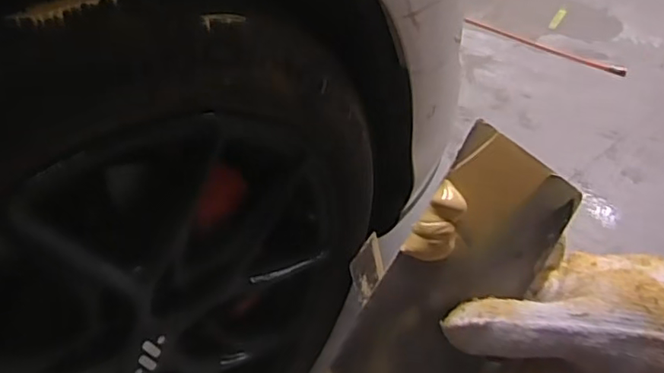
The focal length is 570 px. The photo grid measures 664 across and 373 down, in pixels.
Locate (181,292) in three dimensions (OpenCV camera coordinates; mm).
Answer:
(-154, 108, 589)

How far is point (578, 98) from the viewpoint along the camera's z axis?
1.873 meters

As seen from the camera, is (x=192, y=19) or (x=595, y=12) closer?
(x=192, y=19)

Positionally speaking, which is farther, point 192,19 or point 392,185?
point 392,185

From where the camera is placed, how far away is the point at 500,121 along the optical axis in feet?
5.590

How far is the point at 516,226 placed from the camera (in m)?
0.282

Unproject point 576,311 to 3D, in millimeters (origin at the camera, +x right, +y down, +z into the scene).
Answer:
(115, 59, 268)

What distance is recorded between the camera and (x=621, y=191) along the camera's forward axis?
1.504 meters

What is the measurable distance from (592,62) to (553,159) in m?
0.707

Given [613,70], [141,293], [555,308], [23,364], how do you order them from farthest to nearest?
1. [613,70]
2. [141,293]
3. [23,364]
4. [555,308]

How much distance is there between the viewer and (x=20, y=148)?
0.375 meters

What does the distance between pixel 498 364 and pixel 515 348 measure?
0.016m

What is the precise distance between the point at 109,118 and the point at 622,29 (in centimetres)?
246.9

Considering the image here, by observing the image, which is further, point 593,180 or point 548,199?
point 593,180

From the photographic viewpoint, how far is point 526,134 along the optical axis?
5.414 ft

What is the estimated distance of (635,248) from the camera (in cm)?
135.3

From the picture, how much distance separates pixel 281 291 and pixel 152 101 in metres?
0.357

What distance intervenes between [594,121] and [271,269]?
55.56 inches

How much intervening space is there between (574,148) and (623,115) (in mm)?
286

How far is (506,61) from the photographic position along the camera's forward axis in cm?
209.8

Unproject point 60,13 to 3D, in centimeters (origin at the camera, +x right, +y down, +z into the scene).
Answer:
(-17.4, -11.1, 36.9)

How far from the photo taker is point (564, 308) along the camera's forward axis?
0.271 meters

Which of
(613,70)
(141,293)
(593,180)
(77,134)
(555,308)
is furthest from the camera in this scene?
(613,70)
